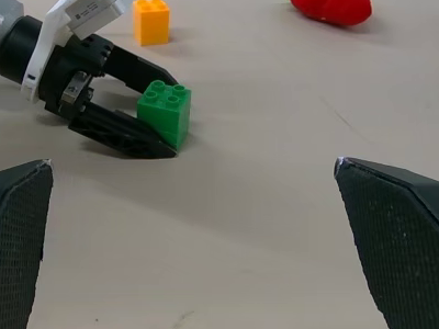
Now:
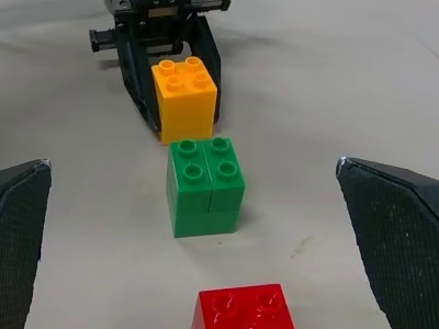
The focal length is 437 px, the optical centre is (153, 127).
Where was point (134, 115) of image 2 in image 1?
hidden
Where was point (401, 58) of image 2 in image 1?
[309, 125]
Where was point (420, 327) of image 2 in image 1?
on the gripper
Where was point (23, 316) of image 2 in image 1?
on the gripper
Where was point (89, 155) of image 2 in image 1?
out of view
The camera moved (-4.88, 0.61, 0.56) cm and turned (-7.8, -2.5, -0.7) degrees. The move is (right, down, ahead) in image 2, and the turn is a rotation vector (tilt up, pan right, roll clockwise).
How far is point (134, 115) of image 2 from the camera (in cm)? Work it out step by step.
In image 1: hidden, so can't triangulate
Depth by eye ≈ 27.0 cm
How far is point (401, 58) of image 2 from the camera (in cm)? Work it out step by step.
In image 1: (309, 125)
Lens distortion: small
Corrected for the turn = (309, 125) rotated by (7.8, 2.5, 0.7) degrees = (333, 67)
Disparity in x = 333 − 401 = -68 px
Pixels from centre = 333 − 153 = 180 px
Depth = (focal length × move right − pixels from centre × move ahead) / disparity = (437 × (-4.88) − 180 × 0.56) / (-68) = (-2132.56 − 100.8) / (-68) = -2233.36 / (-68) = 32.8 cm
